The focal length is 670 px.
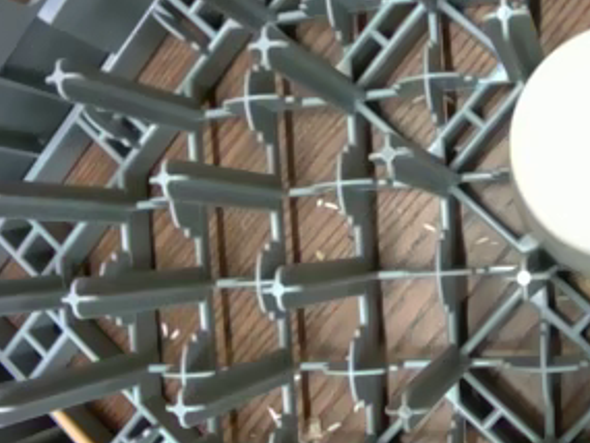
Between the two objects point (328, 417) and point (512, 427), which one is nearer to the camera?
point (512, 427)

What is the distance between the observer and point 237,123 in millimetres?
316

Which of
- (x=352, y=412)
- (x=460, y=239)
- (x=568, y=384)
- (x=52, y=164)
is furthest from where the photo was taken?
(x=52, y=164)

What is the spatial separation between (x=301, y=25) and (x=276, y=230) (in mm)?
90

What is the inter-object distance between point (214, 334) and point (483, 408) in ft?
0.413

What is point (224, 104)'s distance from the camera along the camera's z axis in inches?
11.70

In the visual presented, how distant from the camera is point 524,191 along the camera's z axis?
0.518 feet

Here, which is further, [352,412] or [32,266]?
[32,266]

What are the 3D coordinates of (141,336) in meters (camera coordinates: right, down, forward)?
(-0.068, 0.053, 0.324)

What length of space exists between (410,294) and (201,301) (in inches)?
3.64

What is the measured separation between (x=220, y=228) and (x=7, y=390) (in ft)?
0.361

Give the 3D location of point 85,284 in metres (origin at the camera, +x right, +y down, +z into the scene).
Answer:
(-0.067, 0.021, 0.238)

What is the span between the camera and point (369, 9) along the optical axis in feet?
0.923

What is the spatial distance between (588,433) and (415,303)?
0.088 metres

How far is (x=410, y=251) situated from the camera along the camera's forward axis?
28.2cm

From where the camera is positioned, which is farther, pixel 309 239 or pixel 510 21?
pixel 309 239

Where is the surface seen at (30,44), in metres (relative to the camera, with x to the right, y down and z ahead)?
(-0.103, -0.070, 0.298)

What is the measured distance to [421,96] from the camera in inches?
10.91

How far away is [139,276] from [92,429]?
11.0 centimetres

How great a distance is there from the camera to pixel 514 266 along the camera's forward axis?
0.849ft

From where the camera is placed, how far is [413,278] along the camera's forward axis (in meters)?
0.279

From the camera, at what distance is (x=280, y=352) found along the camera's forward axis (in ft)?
0.929

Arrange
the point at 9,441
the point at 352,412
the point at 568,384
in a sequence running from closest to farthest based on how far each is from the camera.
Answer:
the point at 568,384 < the point at 352,412 < the point at 9,441
